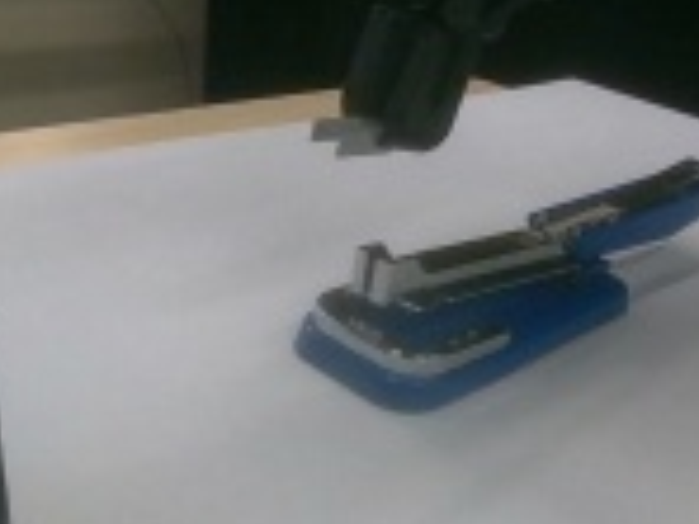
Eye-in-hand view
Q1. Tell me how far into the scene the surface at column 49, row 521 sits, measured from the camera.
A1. ~9.6 inches

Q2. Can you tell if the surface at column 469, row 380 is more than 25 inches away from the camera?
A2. No

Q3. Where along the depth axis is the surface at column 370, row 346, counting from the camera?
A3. ~12.3 inches

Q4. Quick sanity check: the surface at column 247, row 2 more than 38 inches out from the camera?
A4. Yes

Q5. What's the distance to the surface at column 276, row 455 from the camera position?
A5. ~11.1 inches

